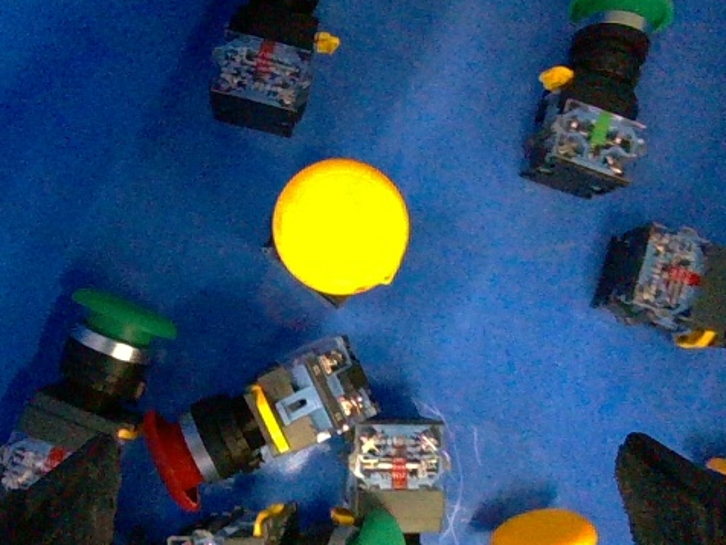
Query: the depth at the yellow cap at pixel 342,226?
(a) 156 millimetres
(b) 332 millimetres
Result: (a)
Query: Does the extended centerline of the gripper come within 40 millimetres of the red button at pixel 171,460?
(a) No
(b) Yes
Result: (a)
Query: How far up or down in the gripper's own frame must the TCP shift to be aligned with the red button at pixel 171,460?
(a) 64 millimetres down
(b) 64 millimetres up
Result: (a)
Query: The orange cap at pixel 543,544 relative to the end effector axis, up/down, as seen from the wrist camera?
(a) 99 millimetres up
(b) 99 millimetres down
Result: (b)
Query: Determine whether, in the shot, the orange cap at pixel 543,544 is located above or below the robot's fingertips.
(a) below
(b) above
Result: (a)
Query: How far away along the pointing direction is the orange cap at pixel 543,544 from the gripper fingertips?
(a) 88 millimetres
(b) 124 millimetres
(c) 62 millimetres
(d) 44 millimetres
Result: (c)
